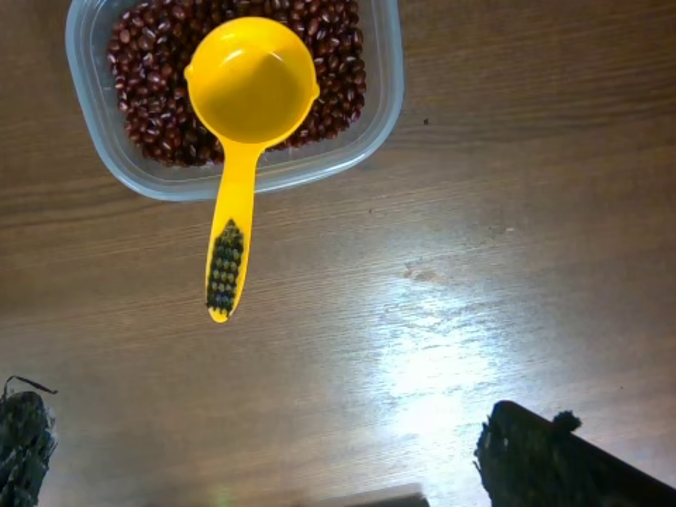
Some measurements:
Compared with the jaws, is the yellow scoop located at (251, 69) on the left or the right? Left
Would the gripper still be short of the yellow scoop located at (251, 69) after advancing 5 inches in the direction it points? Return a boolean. True
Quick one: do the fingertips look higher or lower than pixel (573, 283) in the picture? Lower
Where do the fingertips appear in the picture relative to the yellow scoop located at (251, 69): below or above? Below
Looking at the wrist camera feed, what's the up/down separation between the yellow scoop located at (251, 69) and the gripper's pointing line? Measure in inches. Up 2 inches
